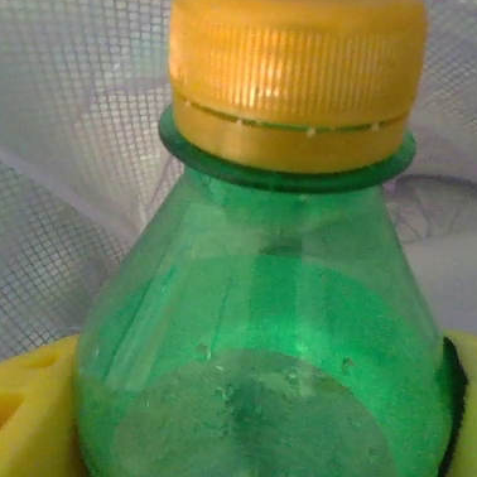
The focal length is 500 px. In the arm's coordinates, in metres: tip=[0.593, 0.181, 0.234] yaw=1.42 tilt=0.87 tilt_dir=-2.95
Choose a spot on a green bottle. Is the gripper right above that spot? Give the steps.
Green bottle: pixel (263, 341)
Spot straight below the gripper: (263, 362)
Offset right in the picture: about 0.013 m
Offset up in the picture: about 0.003 m
Picture right, in the arm's axes = (cos(yaw), sin(yaw)) = (cos(1.42), sin(1.42)) = (0.150, 0.989)
Picture up, in the arm's axes = (-sin(yaw), cos(yaw)) = (-0.989, 0.150)
Move = offset right * picture right + offset up * picture up = 0.013 * (0.150, 0.989) + 0.003 * (-0.989, 0.150) = (-0.001, 0.013) m
Goal = tip + move = (0.593, 0.181) + (-0.001, 0.013) = (0.592, 0.194) m
Length of the move = sqrt((-0.001)^2 + 0.013^2) = 0.013 m
Lined up (within 0.02 m)? 0.013 < 0.02, so yes
